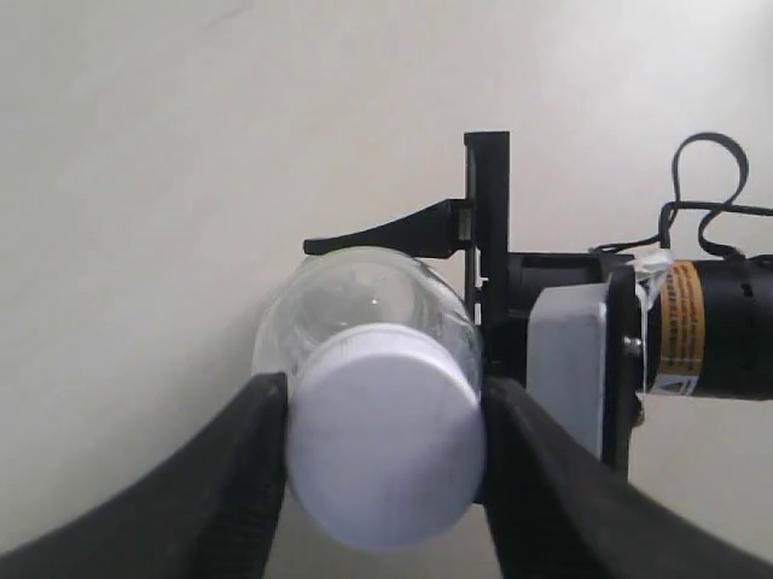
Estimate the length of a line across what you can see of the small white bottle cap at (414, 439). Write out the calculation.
Real size ≈ 3.4 cm
Edge pixels: (289, 430), (483, 445)
Size in pixels = √((483 − 289)² + (445 − 430)²) = 195 px
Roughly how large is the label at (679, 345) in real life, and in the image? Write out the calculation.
Real size ≈ 5.1 cm
Edge pixels: (674, 394), (689, 262)
Size in pixels = √((689 − 674)² + (394 − 262)²) = 133 px
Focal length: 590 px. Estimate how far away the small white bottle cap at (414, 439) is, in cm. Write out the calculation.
Distance = focal length × real size / size in pixels = 590 × 3.4 / 195 = 10.3 cm
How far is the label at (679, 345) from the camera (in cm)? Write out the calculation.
Distance = focal length × real size / size in pixels = 590 × 5.1 / 133 = 22.6 cm
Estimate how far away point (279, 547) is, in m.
0.063
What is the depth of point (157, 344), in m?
0.319
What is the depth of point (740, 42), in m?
0.447
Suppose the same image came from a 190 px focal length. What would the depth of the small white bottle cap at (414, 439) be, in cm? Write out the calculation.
Distance = focal length × real size / size in pixels = 190 × 3.4 / 195 = 3.3 cm
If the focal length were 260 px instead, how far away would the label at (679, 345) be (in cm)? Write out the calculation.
Distance = focal length × real size / size in pixels = 260 × 5.1 / 133 = 10.0 cm
